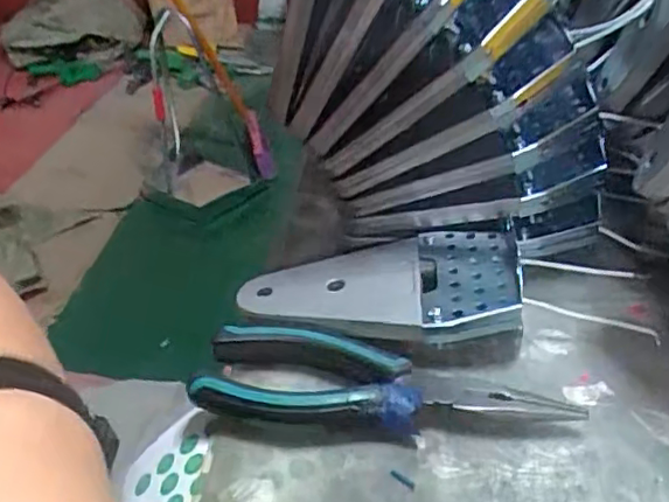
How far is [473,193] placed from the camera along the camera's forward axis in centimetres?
34.5

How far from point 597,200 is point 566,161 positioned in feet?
0.100

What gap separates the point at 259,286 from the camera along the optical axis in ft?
1.136

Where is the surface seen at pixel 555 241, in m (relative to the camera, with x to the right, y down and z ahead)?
(0.117, -0.005, 0.360)

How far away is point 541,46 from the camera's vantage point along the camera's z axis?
307 millimetres

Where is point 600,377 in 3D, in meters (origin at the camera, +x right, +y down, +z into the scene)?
(0.120, 0.057, 0.306)

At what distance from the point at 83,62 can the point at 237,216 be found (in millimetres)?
1146

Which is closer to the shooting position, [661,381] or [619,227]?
[661,381]

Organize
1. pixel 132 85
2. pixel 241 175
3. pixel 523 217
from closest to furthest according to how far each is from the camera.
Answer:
pixel 523 217, pixel 241 175, pixel 132 85

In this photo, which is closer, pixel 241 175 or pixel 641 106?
pixel 641 106

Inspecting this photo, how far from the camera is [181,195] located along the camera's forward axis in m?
2.187

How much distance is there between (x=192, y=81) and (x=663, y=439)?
2275 millimetres

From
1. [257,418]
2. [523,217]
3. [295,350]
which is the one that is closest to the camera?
[257,418]

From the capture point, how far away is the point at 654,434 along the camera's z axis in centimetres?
27.9

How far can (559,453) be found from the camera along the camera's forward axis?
27.5 cm

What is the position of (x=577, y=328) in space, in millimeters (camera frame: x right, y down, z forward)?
(118, 38, 329)

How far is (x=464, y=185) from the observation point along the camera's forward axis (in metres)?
0.344

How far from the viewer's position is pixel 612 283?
34.8cm

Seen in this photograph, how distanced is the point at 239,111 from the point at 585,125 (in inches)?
72.39

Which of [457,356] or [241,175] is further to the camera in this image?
[241,175]

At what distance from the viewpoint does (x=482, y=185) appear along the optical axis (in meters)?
0.341

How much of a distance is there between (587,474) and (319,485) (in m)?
0.105

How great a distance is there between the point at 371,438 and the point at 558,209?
156 mm
